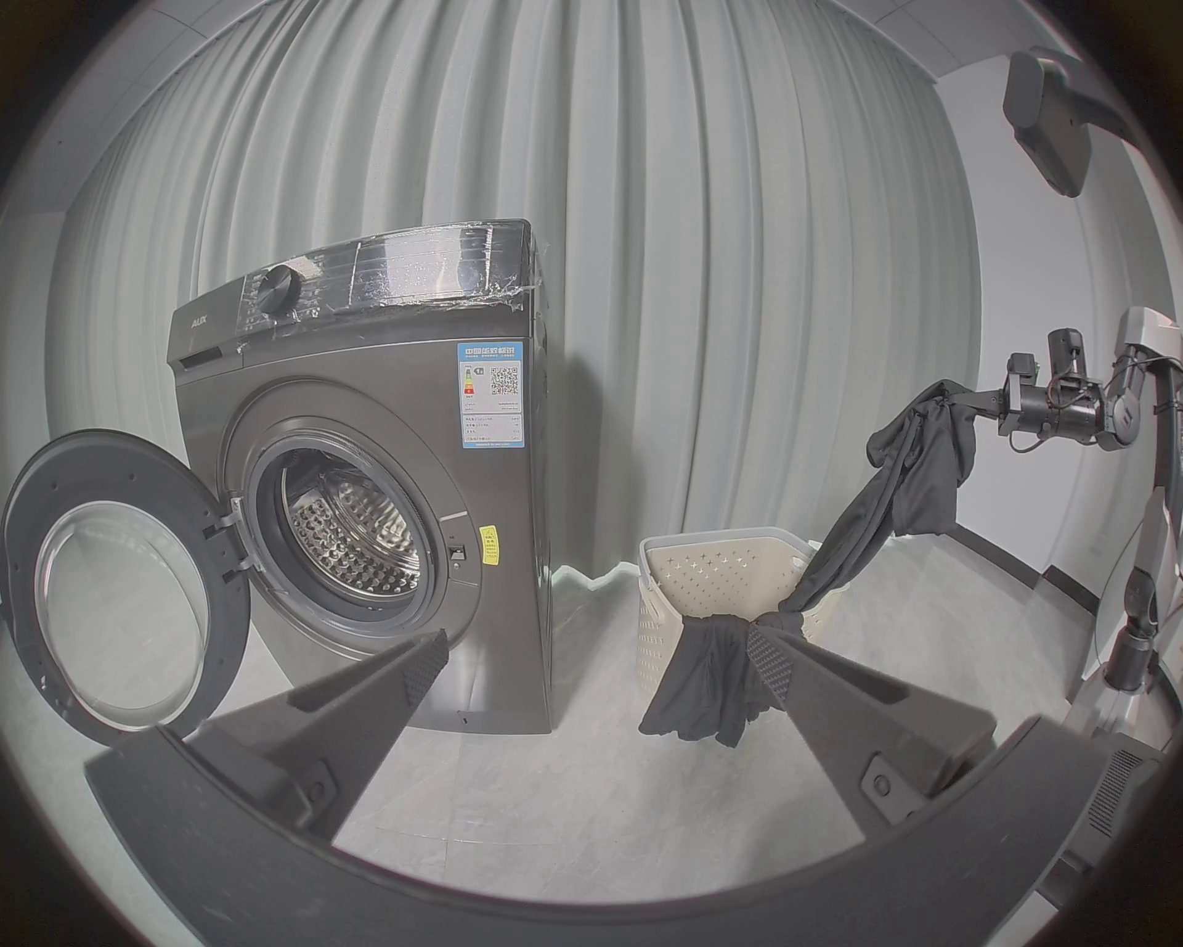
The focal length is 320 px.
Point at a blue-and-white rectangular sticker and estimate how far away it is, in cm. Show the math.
Location: (487, 366)
Opposite edges: (490, 342), (492, 448)
Size in the image = sqrt((492 - 490)^2 + (448 - 342)^2) = 106 px
True size ≈ 11.0 cm
Distance = focal length * true size / size in the image = 320 * 11.0 / 106 = 33.2 cm
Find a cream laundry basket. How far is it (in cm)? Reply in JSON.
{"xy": [741, 573], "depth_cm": 71.8}
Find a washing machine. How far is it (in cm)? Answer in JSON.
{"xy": [359, 501], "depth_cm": 61.9}
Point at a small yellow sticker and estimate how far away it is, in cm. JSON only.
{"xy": [490, 550], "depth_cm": 37.6}
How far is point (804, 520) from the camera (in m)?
1.08
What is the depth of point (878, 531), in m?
0.39
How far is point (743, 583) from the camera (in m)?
0.73
